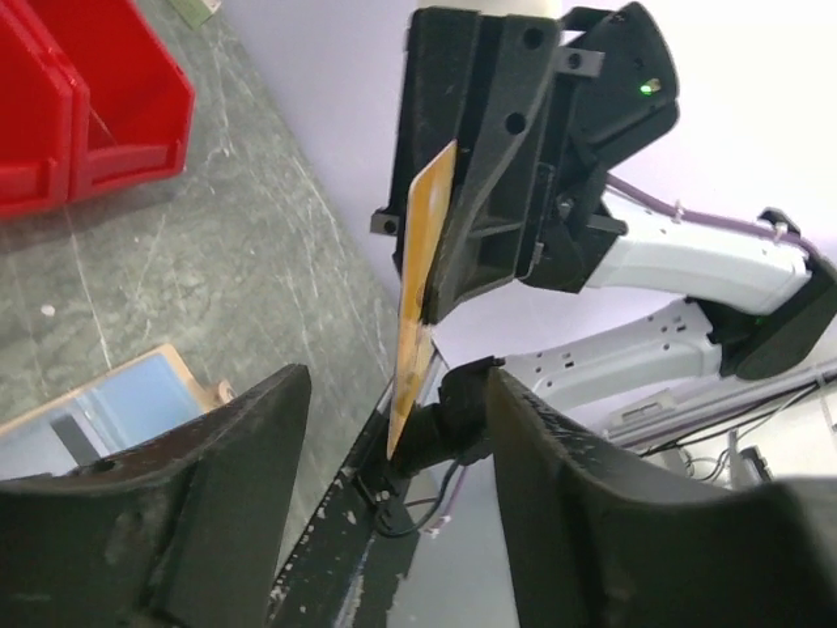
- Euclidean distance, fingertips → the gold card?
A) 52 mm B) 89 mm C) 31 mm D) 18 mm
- A
